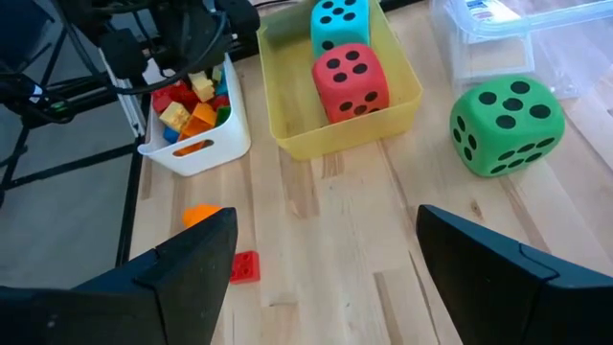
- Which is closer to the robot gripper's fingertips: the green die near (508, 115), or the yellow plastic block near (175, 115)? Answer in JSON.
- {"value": "green die"}
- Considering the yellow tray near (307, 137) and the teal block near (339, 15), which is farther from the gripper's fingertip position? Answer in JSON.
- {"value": "teal block"}
